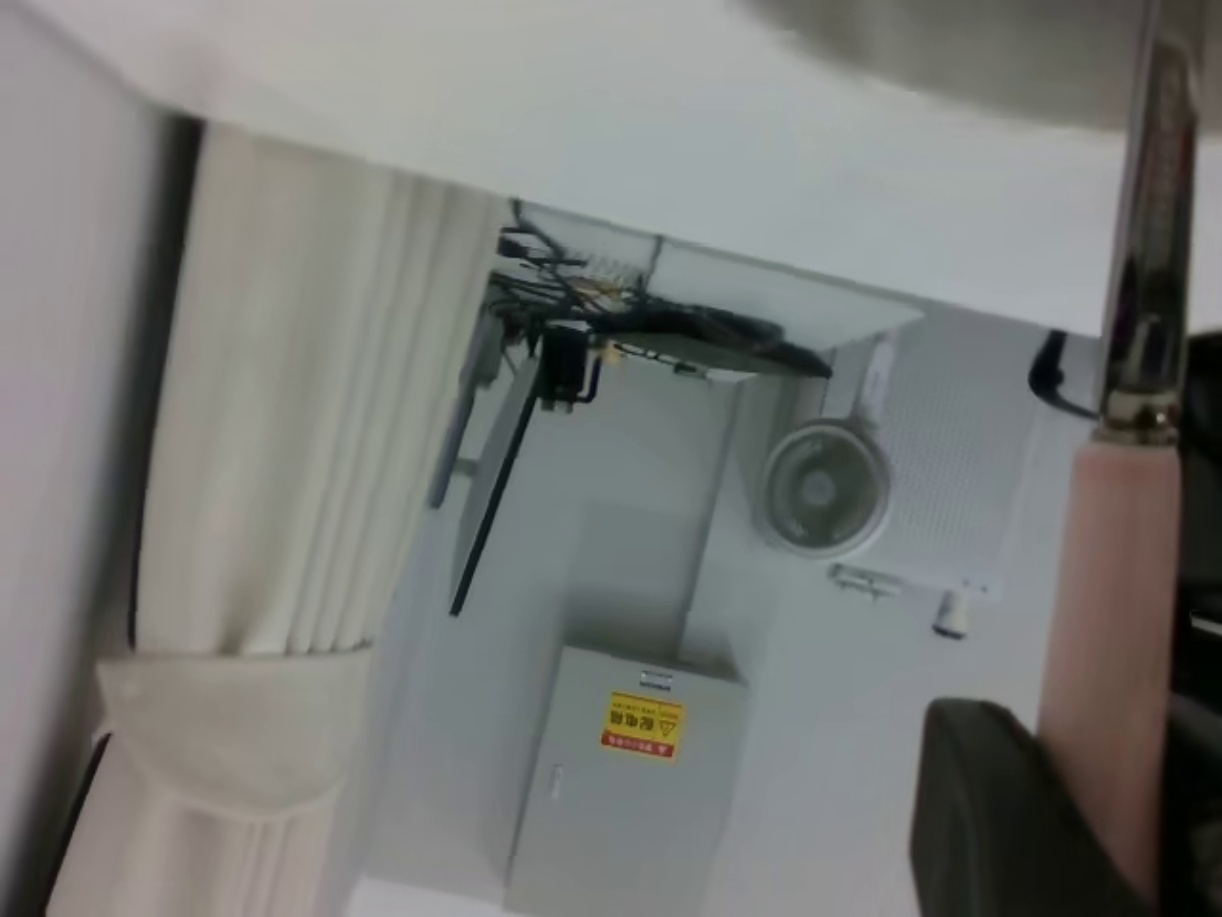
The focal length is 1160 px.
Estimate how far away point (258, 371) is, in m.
0.71
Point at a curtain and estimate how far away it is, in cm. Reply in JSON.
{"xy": [289, 553], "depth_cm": 74.3}
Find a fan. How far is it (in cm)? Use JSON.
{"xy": [823, 488], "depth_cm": 291.3}
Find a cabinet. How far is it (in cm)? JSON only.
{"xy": [623, 782], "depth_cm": 336.0}
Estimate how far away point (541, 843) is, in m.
3.39
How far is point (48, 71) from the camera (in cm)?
59.0
